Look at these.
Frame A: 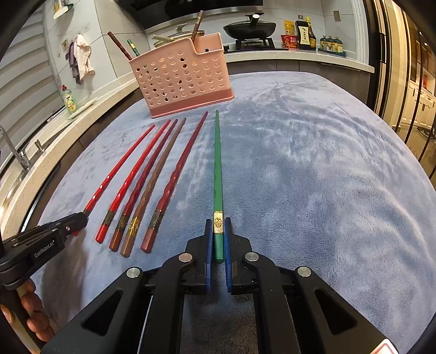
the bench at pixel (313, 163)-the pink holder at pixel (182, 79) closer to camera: the bench
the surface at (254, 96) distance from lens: 29.1 centimetres
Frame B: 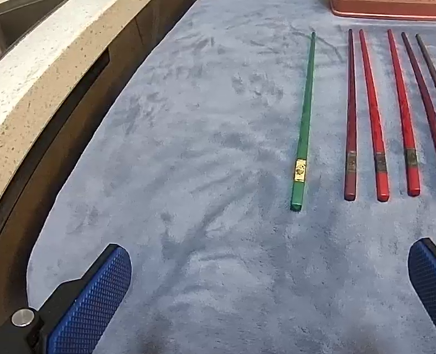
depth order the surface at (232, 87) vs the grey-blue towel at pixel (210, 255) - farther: the surface at (232, 87)
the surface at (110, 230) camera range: 23.7 centimetres
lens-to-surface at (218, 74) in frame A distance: 26.7 centimetres
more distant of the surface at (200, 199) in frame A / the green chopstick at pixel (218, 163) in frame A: the green chopstick at pixel (218, 163) in frame A
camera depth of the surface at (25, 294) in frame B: 24.8 centimetres
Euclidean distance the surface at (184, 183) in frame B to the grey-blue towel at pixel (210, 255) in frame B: 6.3 centimetres
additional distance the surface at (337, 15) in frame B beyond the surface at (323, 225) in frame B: 17.5 centimetres
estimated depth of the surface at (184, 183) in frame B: 25.0 centimetres
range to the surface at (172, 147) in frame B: 27.7 centimetres
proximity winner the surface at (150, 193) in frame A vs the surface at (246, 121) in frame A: the surface at (150, 193) in frame A
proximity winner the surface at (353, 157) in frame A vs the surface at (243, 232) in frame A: the surface at (243, 232) in frame A
